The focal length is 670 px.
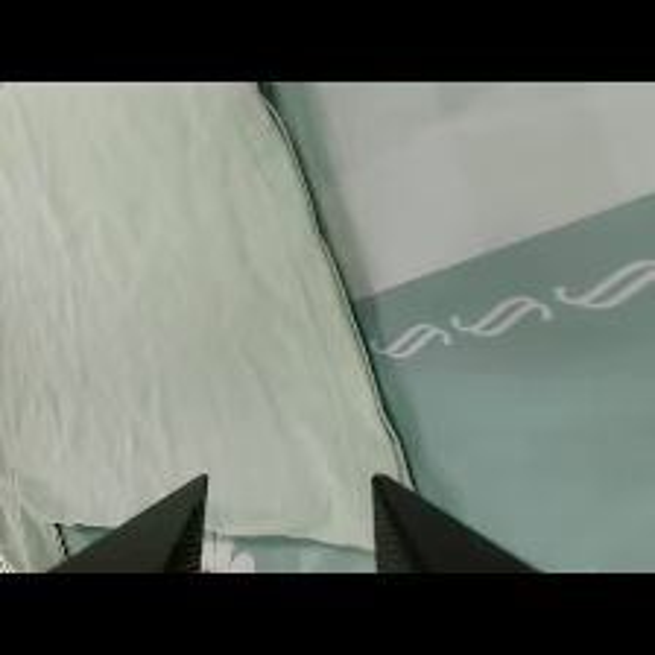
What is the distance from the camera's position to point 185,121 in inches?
11.04

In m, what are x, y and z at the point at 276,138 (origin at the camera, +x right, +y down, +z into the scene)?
(-0.003, -0.082, 0.245)

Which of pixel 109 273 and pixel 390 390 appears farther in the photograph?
pixel 109 273

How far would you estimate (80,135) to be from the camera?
13.71 inches

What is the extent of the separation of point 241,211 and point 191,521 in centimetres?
14.5

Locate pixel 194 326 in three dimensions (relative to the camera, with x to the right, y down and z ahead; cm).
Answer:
(-4.3, -1.8, 31.8)

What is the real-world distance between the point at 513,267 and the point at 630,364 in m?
0.041

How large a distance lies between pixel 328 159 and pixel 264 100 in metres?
0.037

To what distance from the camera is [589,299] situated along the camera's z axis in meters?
0.180

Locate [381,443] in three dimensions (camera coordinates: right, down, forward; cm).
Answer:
(3.6, 3.0, 25.0)

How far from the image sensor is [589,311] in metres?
0.181

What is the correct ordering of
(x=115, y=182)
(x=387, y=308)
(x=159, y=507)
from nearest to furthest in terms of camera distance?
1. (x=159, y=507)
2. (x=387, y=308)
3. (x=115, y=182)

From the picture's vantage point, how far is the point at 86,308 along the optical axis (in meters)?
0.398

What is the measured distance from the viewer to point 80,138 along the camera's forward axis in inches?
13.74

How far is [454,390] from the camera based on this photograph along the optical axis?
22.0 cm

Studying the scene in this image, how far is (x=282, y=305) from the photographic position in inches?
10.61

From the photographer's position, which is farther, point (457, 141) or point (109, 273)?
point (109, 273)

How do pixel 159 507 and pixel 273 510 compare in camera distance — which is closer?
pixel 159 507

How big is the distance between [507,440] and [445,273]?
0.184 feet

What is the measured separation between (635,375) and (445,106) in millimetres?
91

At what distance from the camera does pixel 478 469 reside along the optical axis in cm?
22.3

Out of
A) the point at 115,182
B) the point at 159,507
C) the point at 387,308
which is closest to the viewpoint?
the point at 159,507

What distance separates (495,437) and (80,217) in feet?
0.863
